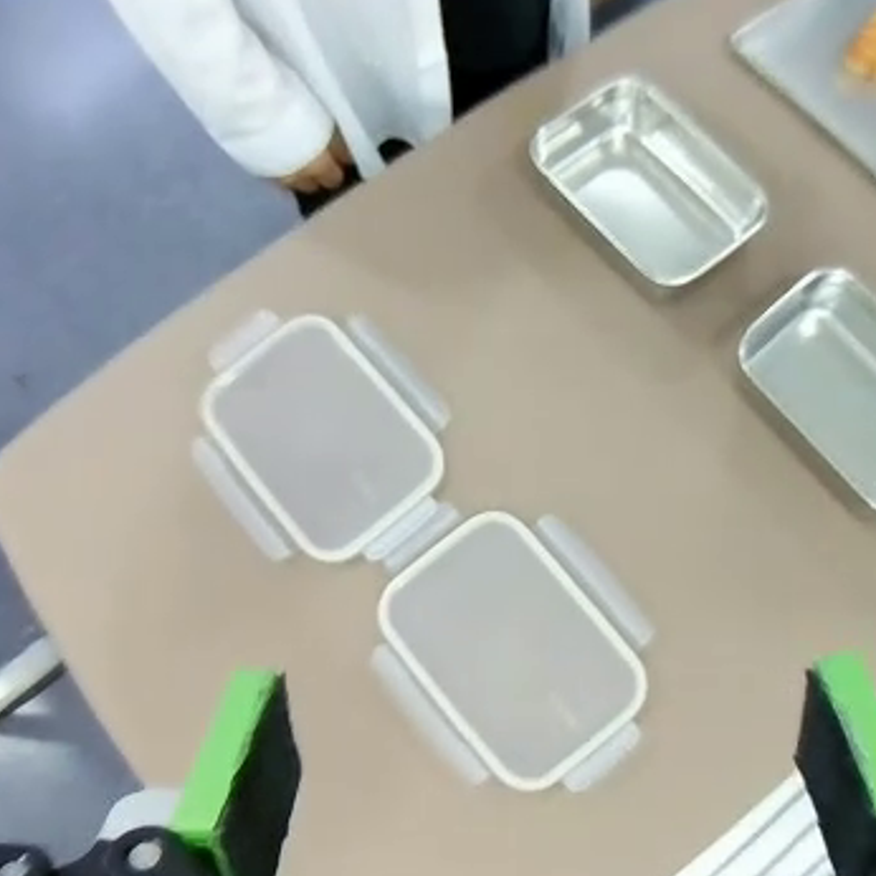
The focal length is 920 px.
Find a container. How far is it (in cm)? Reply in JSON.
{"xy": [646, 183], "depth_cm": 77.6}
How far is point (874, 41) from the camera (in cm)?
80.0
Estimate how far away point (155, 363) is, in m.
0.72
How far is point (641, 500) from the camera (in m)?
0.69
